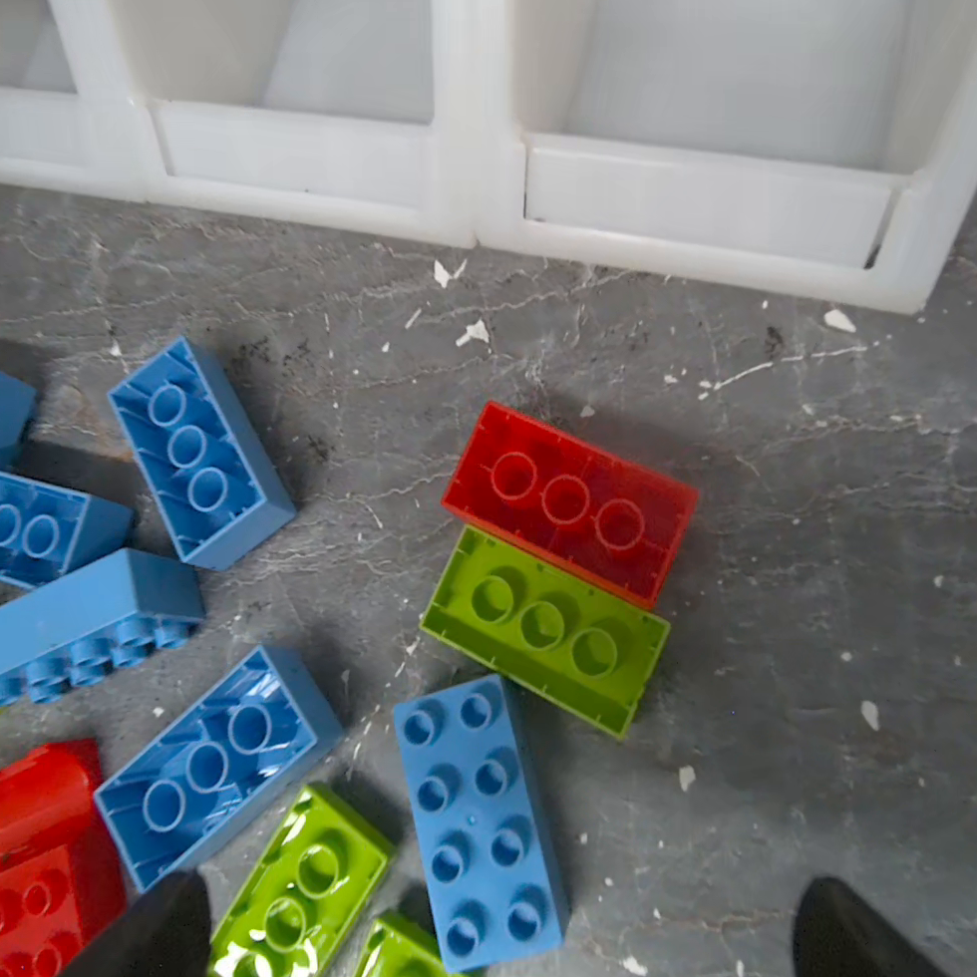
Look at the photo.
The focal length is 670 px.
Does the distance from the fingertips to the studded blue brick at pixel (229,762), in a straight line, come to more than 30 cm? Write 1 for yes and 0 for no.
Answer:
0
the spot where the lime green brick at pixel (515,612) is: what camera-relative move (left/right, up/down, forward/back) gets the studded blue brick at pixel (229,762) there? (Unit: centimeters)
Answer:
8 cm right / 4 cm up / 0 cm forward
